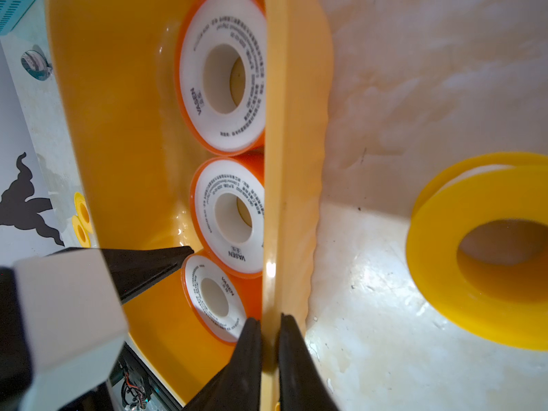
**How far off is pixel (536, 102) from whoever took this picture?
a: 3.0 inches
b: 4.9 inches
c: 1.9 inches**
a

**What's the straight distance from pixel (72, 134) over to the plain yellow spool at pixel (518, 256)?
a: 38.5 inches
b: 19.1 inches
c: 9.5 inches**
c

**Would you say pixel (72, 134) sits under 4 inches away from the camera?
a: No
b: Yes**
a

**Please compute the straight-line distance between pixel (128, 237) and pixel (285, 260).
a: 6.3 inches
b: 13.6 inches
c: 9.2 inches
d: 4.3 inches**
a

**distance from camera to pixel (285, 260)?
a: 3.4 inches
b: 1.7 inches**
a

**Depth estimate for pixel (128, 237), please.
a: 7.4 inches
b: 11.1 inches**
a

